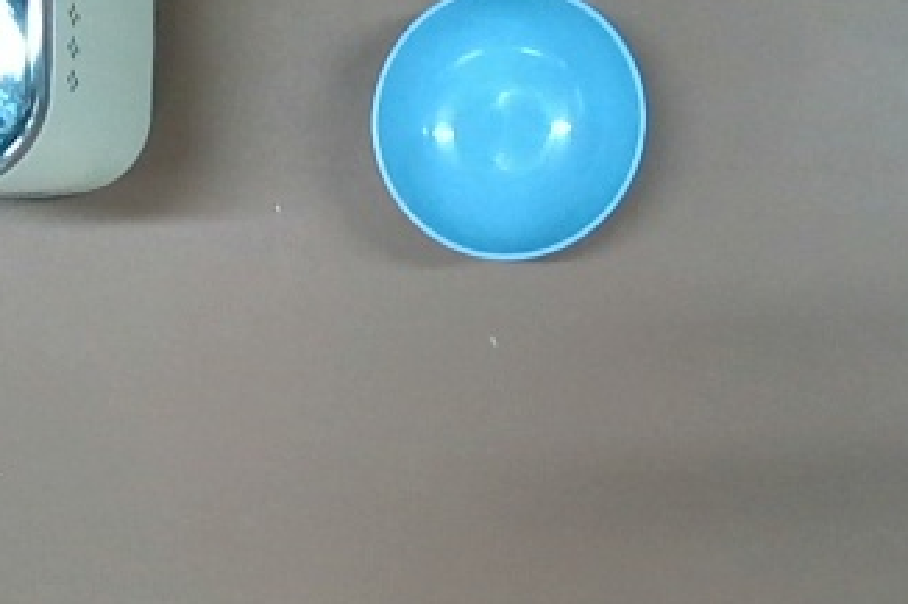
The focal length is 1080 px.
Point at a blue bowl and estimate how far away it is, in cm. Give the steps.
Pixel: (513, 93)
Endpoints: (374, 119), (644, 119)
Apparent size = 644 - 374 = 270 px
Physical size ≈ 13.5 cm
Depth = focal length × physical size / apparent size = 1080 × 13.5 / 270 = 54.0 cm
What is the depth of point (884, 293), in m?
0.591
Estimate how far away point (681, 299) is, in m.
0.597
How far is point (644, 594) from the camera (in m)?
0.625
